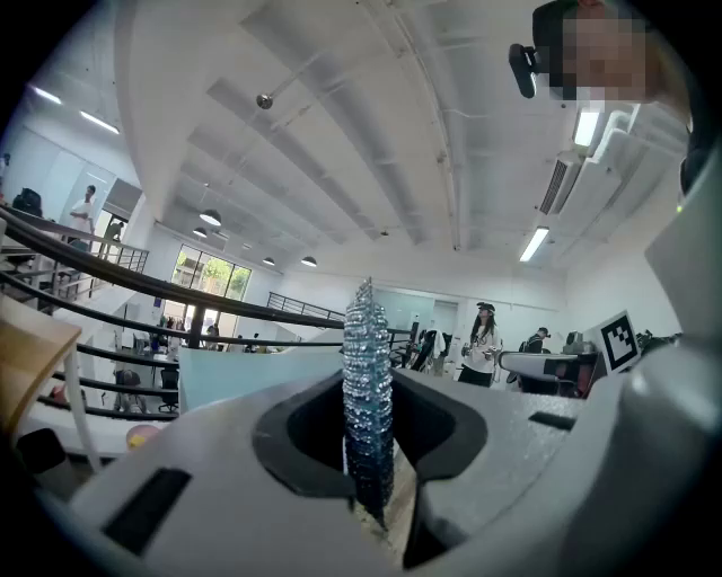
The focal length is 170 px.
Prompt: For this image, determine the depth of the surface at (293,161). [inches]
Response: Estimated at 113.7 inches.

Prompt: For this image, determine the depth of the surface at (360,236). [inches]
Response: Estimated at 237.4 inches.

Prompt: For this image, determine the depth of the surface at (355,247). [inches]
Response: Estimated at 244.0 inches.

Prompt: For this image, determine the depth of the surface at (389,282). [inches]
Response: Estimated at 213.6 inches.

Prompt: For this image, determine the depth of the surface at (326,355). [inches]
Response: Estimated at 53.4 inches.

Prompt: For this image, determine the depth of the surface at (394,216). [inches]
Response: Estimated at 176.7 inches.

